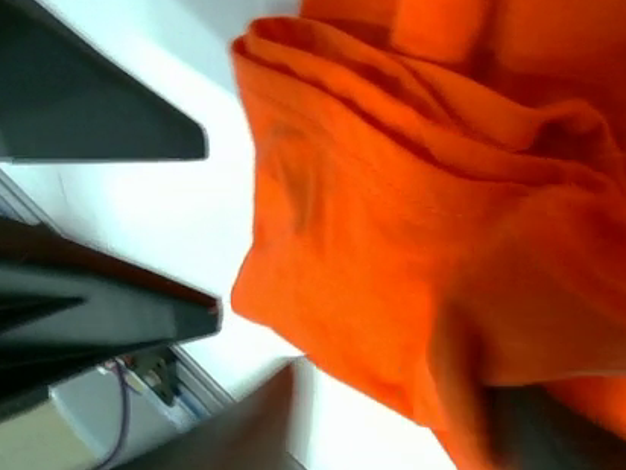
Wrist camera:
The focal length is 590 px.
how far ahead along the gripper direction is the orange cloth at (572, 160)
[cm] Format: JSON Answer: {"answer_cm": 3.3}
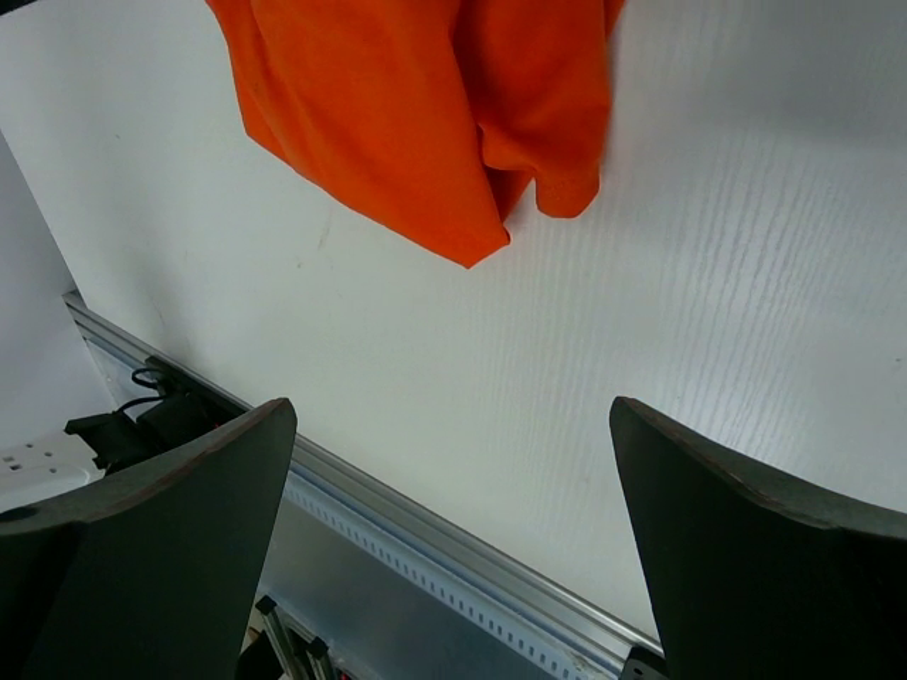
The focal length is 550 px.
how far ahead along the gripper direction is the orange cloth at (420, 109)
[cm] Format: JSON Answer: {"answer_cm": 14.2}
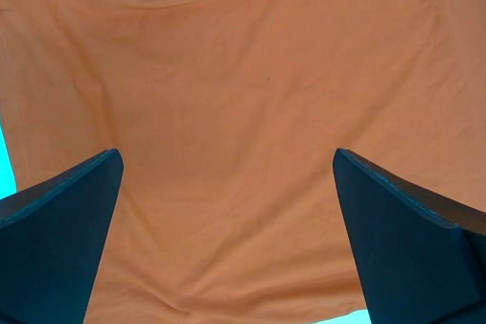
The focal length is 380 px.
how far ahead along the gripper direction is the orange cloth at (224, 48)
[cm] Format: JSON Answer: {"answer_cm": 18.0}
